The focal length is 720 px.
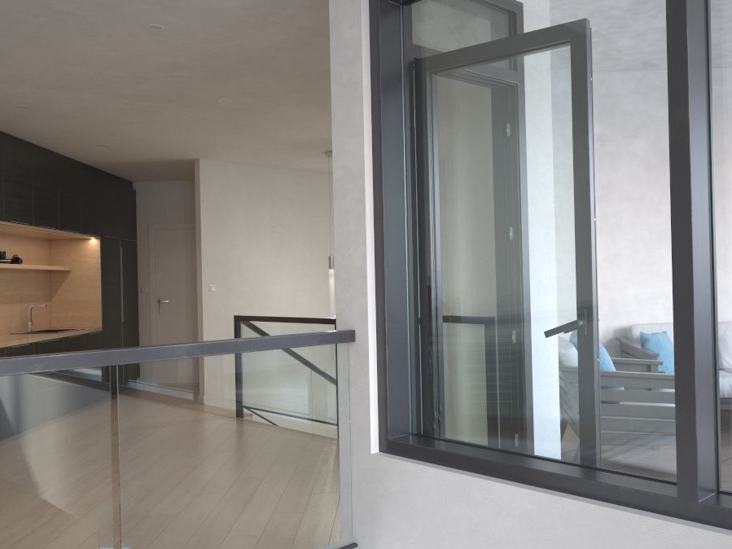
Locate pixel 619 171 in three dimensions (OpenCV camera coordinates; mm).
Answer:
(812, -330, 2313)

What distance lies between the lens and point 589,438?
7.85 ft

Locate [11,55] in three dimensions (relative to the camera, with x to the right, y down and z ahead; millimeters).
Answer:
(-2121, -1309, 4348)

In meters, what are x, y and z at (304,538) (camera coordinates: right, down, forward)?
(-0.24, 1.03, 2.81)

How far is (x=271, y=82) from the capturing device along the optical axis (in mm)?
5039

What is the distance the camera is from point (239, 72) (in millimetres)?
4792

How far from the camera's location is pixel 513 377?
8.58 ft

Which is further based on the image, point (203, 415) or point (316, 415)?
point (316, 415)

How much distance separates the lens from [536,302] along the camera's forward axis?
2543 mm

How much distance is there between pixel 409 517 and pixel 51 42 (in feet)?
10.8

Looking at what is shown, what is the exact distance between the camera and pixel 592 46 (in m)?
2.38

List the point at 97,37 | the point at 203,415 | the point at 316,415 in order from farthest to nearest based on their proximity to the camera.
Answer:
the point at 97,37
the point at 316,415
the point at 203,415

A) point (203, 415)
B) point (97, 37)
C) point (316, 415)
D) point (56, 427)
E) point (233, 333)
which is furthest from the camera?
point (233, 333)

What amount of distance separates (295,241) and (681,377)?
7.05m

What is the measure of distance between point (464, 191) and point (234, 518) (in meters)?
1.48

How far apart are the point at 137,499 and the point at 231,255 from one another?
6.00 m

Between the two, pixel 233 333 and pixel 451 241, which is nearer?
pixel 451 241

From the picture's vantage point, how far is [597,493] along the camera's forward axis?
2238 mm

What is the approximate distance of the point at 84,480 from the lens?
87.9 inches

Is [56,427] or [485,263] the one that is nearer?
[56,427]

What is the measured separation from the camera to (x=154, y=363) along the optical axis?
240cm

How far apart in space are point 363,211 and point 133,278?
716cm

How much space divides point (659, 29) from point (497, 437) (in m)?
1.48
